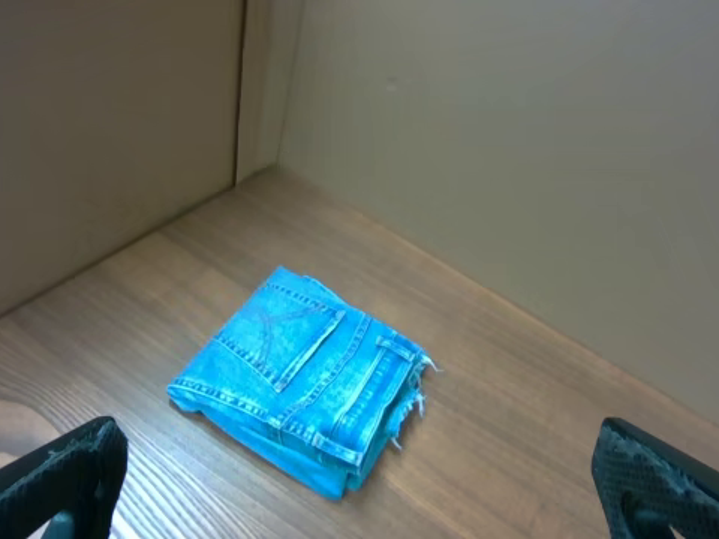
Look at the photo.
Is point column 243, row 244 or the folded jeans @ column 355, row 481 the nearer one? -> The folded jeans @ column 355, row 481.
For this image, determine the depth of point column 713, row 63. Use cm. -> The camera is 48 cm from point column 713, row 63.
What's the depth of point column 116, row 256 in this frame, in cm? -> The camera is 67 cm from point column 116, row 256.
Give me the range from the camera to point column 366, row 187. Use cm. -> Estimated at 82 cm.
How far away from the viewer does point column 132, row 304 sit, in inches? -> About 24 in.
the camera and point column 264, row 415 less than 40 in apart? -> Yes
